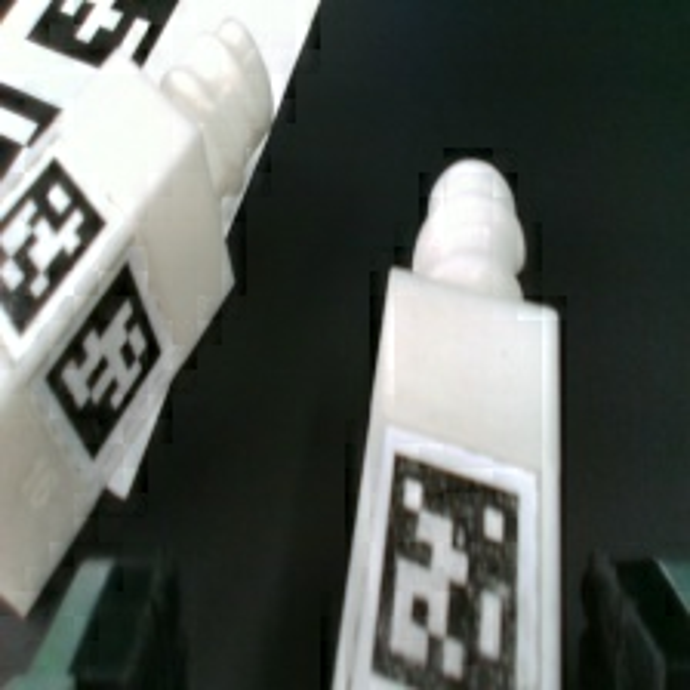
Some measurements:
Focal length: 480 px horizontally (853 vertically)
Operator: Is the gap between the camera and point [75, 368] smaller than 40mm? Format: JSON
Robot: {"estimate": false}
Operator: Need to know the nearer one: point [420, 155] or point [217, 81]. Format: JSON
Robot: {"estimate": "point [217, 81]"}
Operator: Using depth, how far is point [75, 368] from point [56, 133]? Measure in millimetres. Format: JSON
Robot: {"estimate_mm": 33}
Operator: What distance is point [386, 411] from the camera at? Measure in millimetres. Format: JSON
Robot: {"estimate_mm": 83}
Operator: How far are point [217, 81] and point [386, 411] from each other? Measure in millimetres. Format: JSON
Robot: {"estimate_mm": 70}
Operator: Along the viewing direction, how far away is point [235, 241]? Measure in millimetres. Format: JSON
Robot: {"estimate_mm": 138}
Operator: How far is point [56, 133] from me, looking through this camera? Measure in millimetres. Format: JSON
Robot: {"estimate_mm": 109}
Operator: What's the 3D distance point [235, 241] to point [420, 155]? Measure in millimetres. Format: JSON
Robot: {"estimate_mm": 57}
